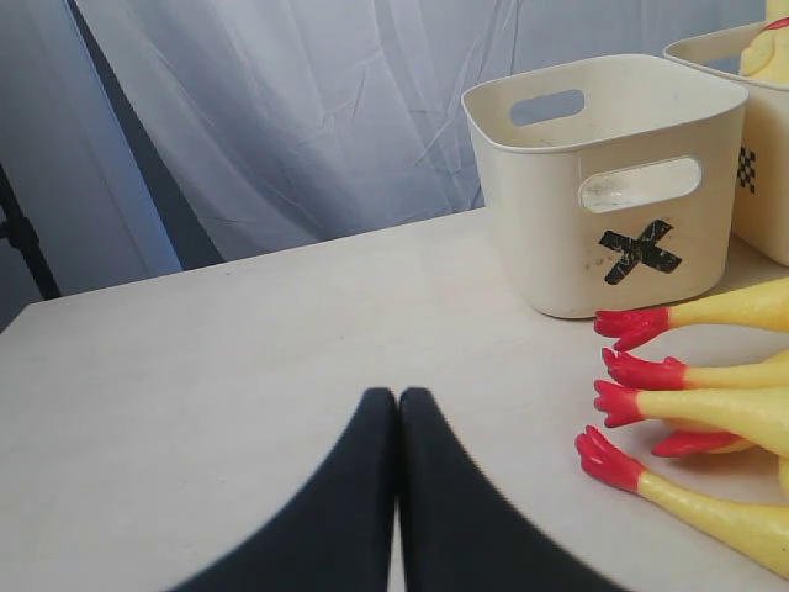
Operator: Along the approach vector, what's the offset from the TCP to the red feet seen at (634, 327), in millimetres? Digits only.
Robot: 204
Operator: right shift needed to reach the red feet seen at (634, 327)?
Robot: yes
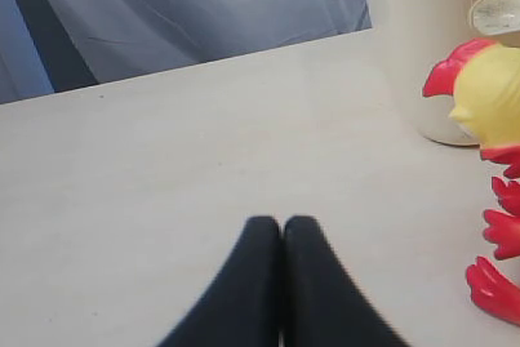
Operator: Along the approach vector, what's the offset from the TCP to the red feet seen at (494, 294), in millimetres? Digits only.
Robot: 165
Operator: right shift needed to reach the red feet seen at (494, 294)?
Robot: yes
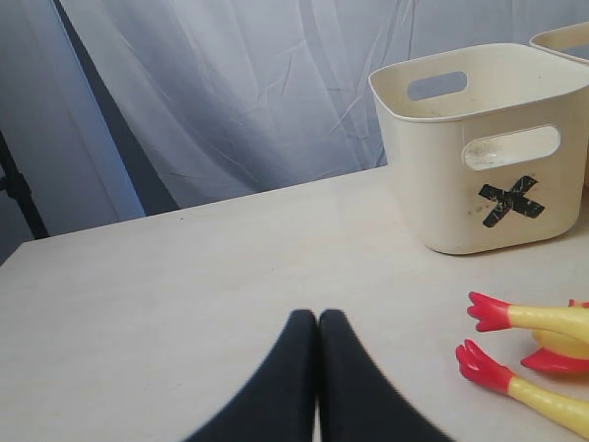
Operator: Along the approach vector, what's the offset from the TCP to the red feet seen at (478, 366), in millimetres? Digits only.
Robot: 166
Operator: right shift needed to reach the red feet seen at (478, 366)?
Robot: yes
